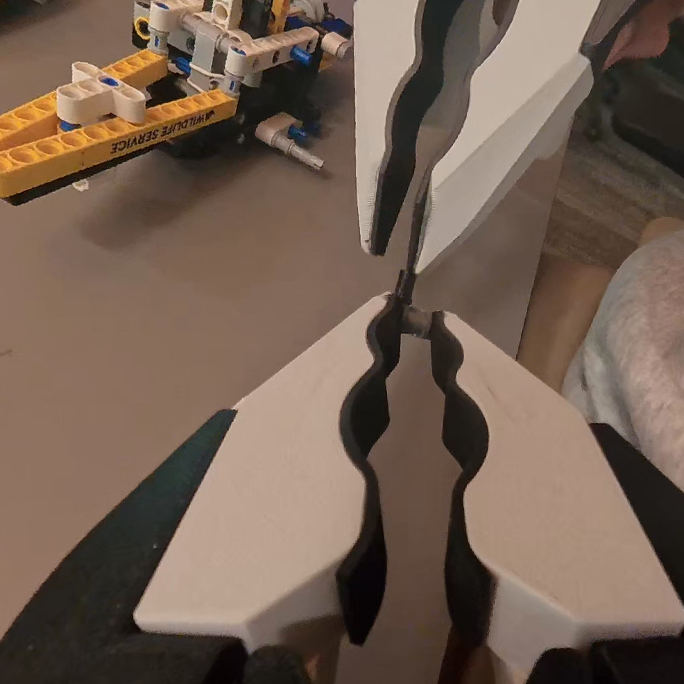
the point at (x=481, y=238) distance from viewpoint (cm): 27.4
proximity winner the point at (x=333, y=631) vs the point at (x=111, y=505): point at (x=333, y=631)
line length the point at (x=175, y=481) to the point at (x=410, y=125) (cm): 11.1
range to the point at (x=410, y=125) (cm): 15.2
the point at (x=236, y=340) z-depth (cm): 20.1
